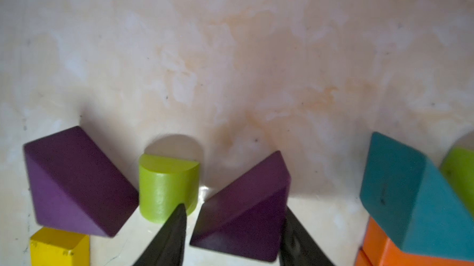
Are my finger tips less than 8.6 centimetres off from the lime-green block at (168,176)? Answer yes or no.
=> Yes
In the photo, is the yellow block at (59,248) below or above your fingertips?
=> In the photo, the yellow block at (59,248) is below the fingertips.
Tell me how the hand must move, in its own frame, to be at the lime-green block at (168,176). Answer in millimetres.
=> Move the gripper 30 millimetres to the left, 21 millimetres up and 7 millimetres forward.
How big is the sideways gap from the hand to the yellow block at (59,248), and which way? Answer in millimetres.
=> About 106 millimetres to the left, I think.
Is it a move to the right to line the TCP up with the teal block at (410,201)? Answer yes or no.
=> Yes
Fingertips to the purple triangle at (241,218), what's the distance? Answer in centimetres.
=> It's 1.9 centimetres.
